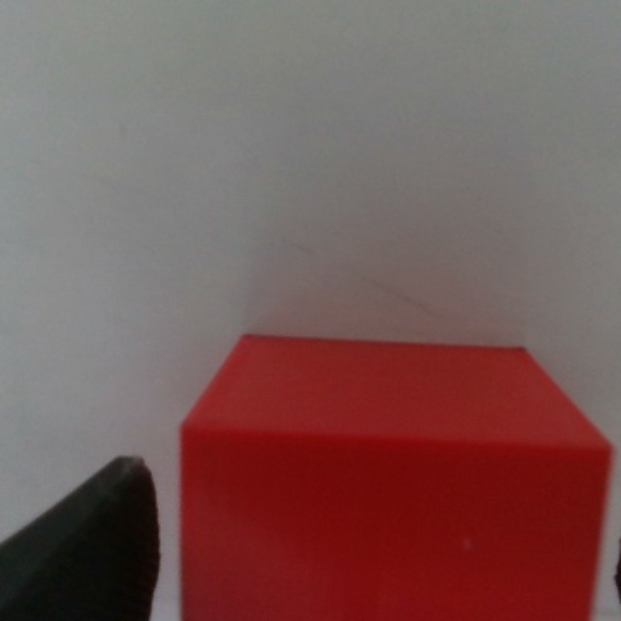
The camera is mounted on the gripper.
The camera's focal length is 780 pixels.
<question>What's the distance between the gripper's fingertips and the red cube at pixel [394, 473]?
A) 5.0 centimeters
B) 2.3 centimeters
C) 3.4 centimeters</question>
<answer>B</answer>
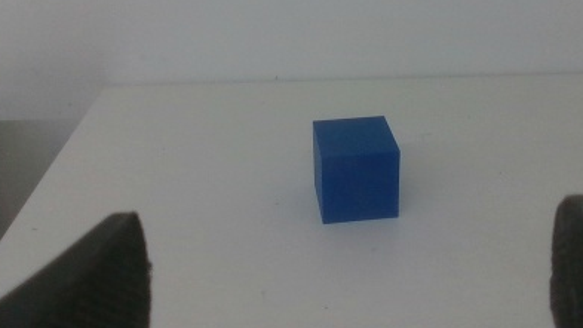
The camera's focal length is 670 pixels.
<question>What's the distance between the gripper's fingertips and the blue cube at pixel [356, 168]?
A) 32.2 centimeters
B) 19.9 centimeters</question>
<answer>A</answer>
